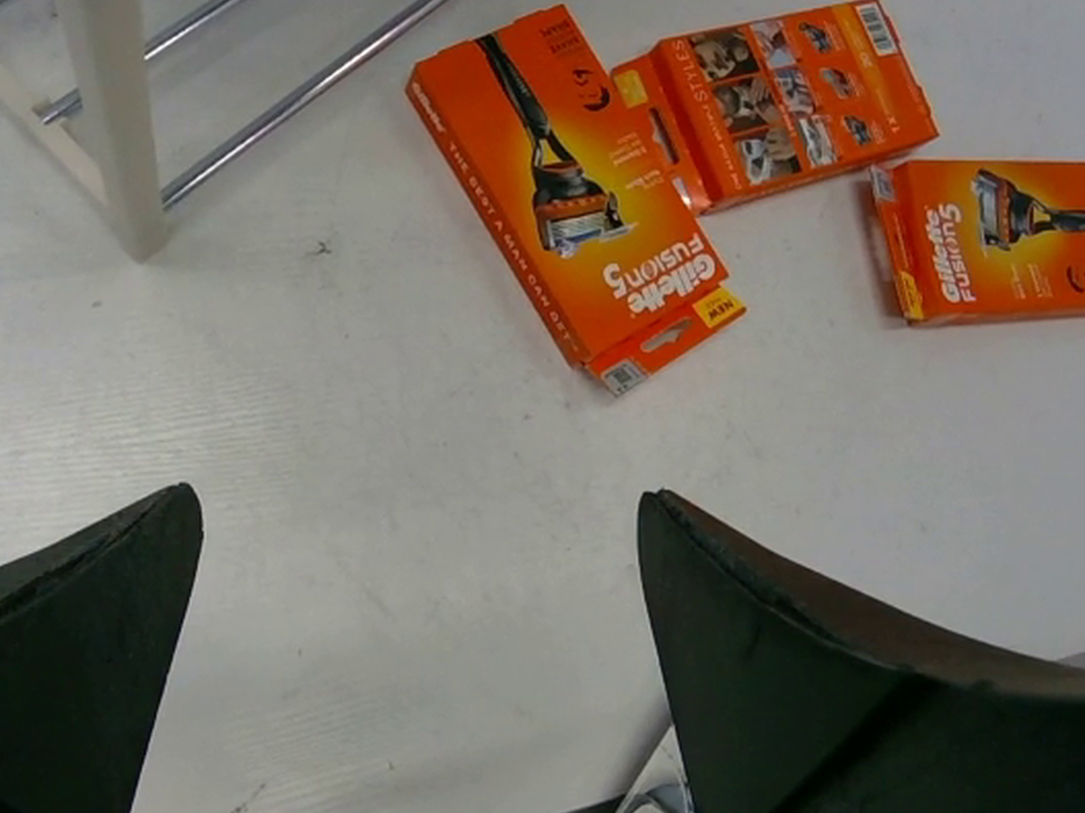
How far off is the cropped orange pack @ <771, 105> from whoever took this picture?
Approximately 462 millimeters.
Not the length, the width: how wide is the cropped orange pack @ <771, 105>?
Approximately 100 millimeters.
